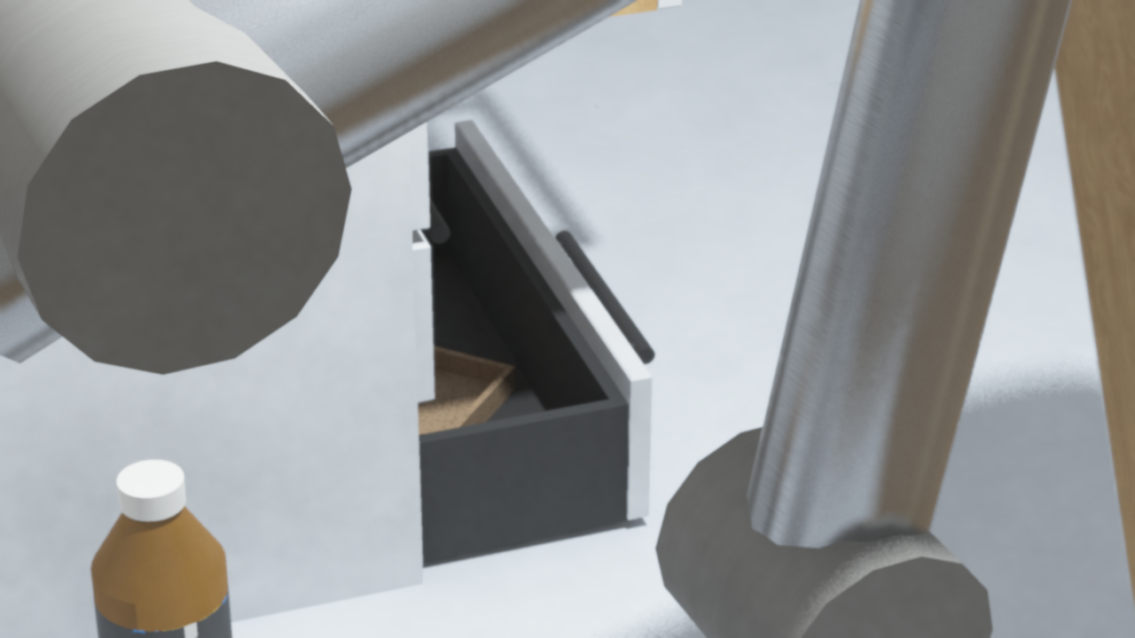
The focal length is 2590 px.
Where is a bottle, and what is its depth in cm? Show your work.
Position in the image: (159, 564)
Opposite edges: (94, 556), (222, 546)
Apparent size = √((222 - 94)² + (556 - 546)²) = 128 px
True size ≈ 5.8 cm
Depth = focal length × true size / apparent size = 2590 × 5.8 / 128 = 117.4 cm
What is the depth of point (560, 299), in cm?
145.8
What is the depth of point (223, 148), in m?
0.800
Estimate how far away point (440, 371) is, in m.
1.525
